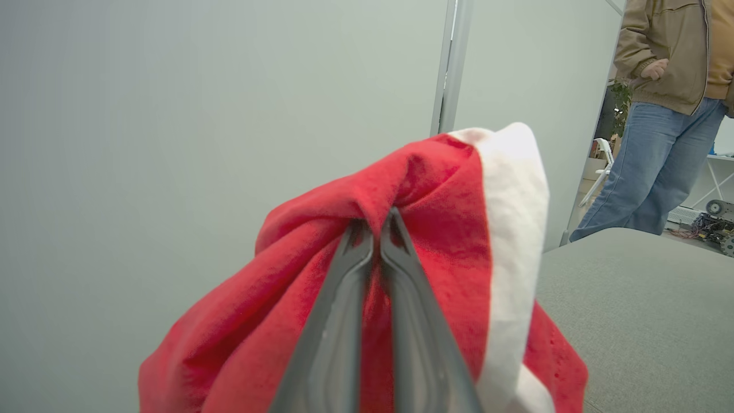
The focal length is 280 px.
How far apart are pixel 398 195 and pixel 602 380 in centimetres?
47.6

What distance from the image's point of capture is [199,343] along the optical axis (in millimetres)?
89

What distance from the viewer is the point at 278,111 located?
496 millimetres

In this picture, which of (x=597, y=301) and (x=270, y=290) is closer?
(x=270, y=290)

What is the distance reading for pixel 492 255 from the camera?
0.09 m

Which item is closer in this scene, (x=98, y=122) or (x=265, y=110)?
(x=98, y=122)

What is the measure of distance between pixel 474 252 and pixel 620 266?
824mm

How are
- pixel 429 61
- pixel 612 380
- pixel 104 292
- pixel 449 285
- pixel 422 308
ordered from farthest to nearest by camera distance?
pixel 429 61, pixel 104 292, pixel 612 380, pixel 449 285, pixel 422 308

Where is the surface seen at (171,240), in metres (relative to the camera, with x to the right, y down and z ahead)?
(-0.331, 0.076, 0.464)

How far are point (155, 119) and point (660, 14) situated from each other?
1662mm

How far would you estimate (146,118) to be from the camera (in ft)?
1.30

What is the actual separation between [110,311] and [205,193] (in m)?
0.25

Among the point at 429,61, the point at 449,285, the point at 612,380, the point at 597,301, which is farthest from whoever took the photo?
the point at 429,61

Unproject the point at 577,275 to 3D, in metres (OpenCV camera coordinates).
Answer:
(0.467, 0.175, 0.604)

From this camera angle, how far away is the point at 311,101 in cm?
52.2

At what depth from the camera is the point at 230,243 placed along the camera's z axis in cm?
52.0

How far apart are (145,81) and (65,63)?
0.09 meters

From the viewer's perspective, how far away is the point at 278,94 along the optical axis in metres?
0.49

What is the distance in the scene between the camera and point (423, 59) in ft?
2.08

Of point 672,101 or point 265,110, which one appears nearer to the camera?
point 265,110

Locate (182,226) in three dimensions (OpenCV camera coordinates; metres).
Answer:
(-0.314, 0.052, 0.468)

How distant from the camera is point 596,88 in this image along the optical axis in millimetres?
1157

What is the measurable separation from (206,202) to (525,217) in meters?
0.51
